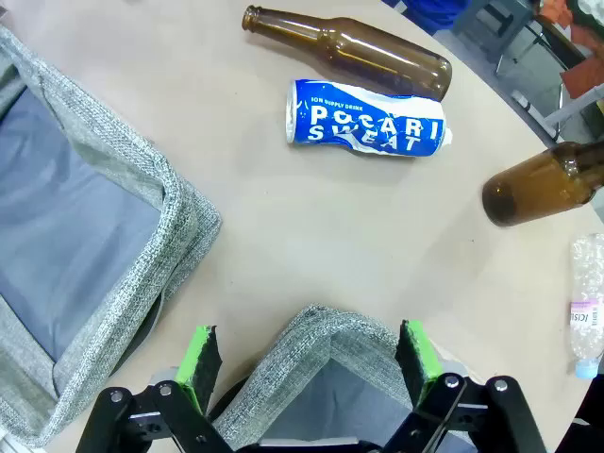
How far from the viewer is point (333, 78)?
0.30m

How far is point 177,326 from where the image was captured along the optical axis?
24.5cm

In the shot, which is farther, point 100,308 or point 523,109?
point 523,109

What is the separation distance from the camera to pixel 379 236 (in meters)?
0.28

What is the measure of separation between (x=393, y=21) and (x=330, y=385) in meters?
0.38

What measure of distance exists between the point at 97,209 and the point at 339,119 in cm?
20.6

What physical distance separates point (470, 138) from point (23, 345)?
468 mm

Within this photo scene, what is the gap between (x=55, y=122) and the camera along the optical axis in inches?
9.71

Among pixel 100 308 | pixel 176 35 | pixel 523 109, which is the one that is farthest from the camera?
pixel 523 109

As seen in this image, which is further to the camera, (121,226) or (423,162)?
(423,162)

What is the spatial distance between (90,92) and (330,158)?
240 millimetres

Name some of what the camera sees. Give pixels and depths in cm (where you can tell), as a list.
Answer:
- brown bottle [350,44]: 26.0 cm
- Plastic basket [141,235]
- table [311,227]: 27.3 cm
- crushed blue can [366,115]: 24.9 cm

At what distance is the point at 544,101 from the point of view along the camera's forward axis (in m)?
1.41

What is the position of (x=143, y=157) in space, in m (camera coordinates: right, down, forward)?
(-0.078, -0.038, 0.153)

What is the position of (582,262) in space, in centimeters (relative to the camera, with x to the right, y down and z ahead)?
(35.0, 3.6, 32.0)

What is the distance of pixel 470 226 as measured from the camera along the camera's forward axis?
0.30 metres

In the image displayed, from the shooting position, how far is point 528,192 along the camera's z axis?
24.4cm

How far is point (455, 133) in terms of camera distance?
31.1 cm
